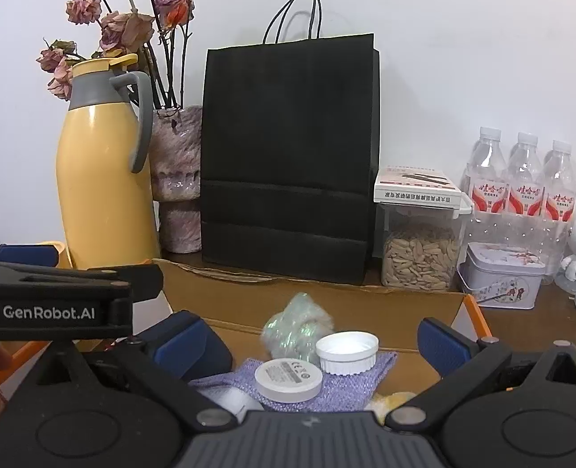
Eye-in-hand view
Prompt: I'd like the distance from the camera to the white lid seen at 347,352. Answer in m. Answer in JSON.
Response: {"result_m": 0.198}

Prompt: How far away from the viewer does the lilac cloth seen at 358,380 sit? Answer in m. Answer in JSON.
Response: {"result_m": 0.187}

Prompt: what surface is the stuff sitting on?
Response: a dark brown tabletop

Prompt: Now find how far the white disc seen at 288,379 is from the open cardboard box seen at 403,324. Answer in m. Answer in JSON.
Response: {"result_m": 0.150}

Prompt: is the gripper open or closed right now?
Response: The gripper is open, with a wide gap between its blue-tipped fingers.

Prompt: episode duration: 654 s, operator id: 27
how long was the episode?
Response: The episode lasted 654 s.

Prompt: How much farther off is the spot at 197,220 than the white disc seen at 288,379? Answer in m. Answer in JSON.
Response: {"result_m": 0.351}

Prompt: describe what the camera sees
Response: Gripper fingers are in front of an open box holding a purple cloth and round white items, with a yellow jug, a black panel, a clear container and plastic bottles behind it.

